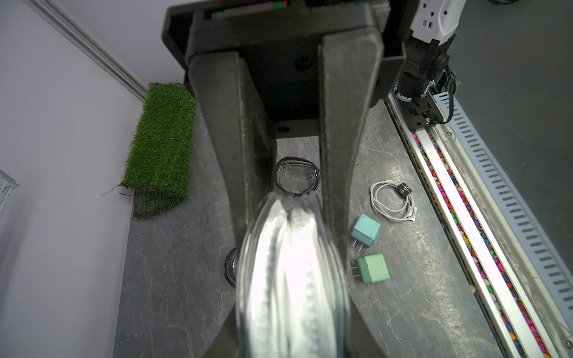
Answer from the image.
The distance from the camera to the point at <385, 254> is 37.6 cm.
The distance from the camera to the point at <83, 46> is 53.9 cm.
The distance from the camera to the point at <211, 128> is 7.6 cm.
The distance from the camera to the point at <67, 302> is 39.3 cm.
